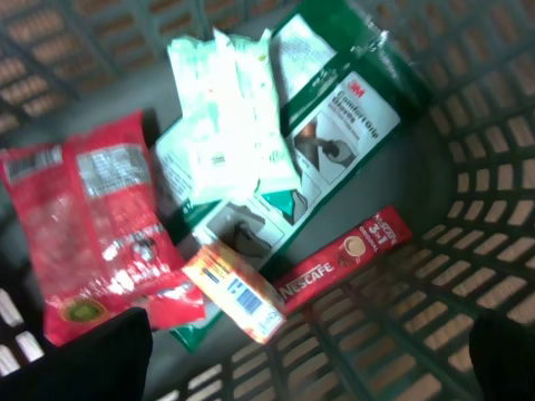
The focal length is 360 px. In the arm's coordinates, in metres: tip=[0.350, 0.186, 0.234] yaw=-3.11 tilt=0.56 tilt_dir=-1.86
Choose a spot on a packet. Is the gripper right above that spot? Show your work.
Packet: pixel (106, 257)
Where the gripper would land: (258, 260)
Gap right in the image ~ -0.104 m
Gap up in the image ~ 0.004 m
Image right, in the arm's axes = (cos(yaw), sin(yaw)) = (cos(-3.11), sin(-3.11)) = (-1.000, -0.032)
Image up, in the arm's axes = (-sin(yaw), cos(yaw)) = (0.032, -1.000)
Move = gap right * image right + gap up * image up = -0.104 * (-1.000, -0.032) + 0.004 * (0.032, -1.000) = (0.104, -0.001) m
Target = tip + move = (0.350, 0.186) + (0.104, -0.001) = (0.454, 0.185) m
Length of the move = sqrt(0.104**2 + (-0.001)**2) = 0.104 m
Lined up (within 0.02 m)? 0.104 >= 0.02, so no
